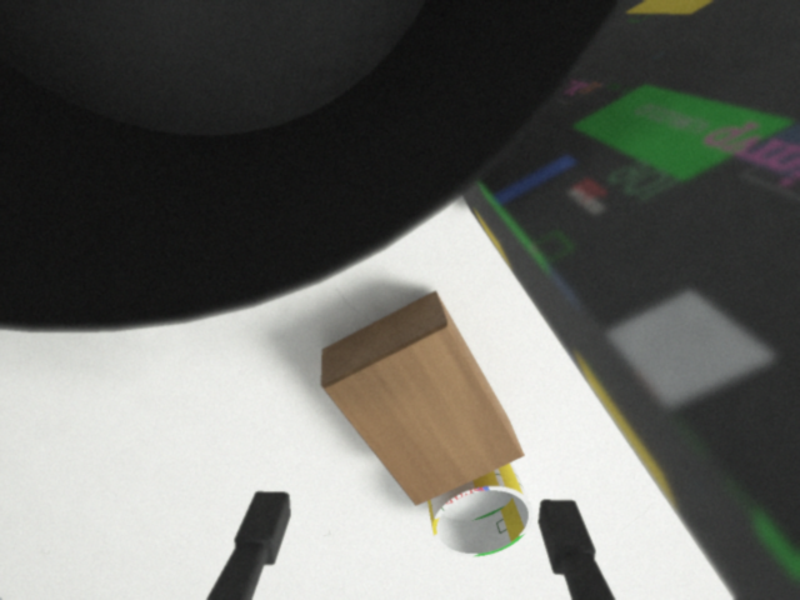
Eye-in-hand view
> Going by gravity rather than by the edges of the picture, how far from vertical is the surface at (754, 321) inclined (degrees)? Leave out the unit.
0
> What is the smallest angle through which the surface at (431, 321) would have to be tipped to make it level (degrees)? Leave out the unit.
89
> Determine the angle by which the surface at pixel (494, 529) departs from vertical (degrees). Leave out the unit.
1
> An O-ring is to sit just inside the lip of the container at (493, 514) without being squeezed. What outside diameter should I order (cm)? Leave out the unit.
3
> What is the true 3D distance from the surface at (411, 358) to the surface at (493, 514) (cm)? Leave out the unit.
10
